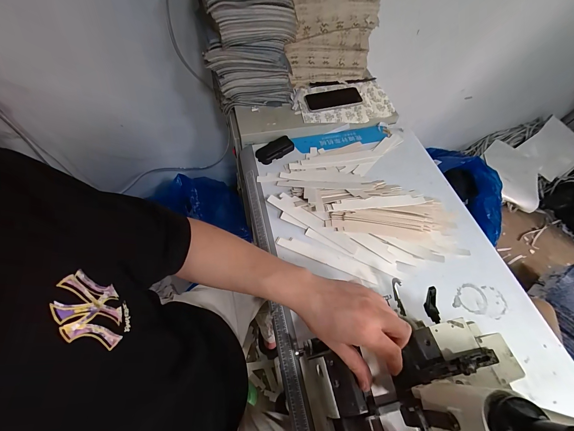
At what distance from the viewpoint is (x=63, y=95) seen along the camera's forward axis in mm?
985

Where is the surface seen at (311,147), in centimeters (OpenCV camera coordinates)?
(6.9, -19.1, 72.0)

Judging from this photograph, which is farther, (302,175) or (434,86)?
(434,86)

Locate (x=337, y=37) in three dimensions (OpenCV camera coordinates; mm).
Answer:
(136, -482, 697)

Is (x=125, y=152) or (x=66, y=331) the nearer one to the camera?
(x=66, y=331)

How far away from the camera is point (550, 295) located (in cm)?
104.4

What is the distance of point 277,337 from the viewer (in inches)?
19.49

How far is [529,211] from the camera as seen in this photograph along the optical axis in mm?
1424

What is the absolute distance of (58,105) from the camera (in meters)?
1.002

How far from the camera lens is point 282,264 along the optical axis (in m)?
0.355

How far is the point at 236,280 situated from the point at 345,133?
0.568 m

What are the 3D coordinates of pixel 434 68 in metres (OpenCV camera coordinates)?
(0.664, -0.661, 1.160)

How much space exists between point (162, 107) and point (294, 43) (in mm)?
634

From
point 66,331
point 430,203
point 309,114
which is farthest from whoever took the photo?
point 309,114

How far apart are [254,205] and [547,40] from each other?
1.427 m

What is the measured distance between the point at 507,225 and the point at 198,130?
5.534ft

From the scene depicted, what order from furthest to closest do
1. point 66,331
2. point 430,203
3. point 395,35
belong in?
point 395,35
point 430,203
point 66,331

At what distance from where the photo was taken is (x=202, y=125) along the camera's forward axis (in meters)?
1.084

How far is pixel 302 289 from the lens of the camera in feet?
1.111

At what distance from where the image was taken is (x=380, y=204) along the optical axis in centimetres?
58.8

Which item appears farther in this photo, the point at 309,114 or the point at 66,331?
the point at 309,114

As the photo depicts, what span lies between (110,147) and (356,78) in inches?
41.47

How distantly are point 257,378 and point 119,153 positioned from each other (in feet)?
3.719
